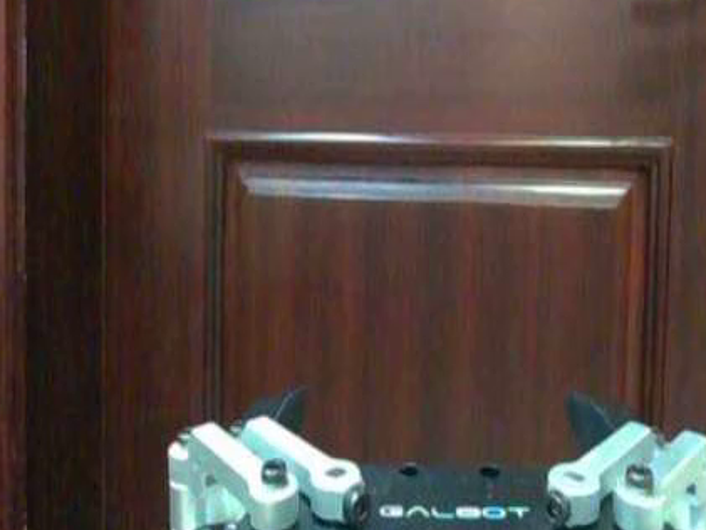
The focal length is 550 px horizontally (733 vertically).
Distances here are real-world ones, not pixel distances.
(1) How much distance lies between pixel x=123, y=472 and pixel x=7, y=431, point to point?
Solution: 5.1 inches
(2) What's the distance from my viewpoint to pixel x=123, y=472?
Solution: 24.4 inches
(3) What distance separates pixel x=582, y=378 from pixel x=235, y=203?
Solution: 14.4 inches
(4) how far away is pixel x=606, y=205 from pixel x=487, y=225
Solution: 4.3 inches
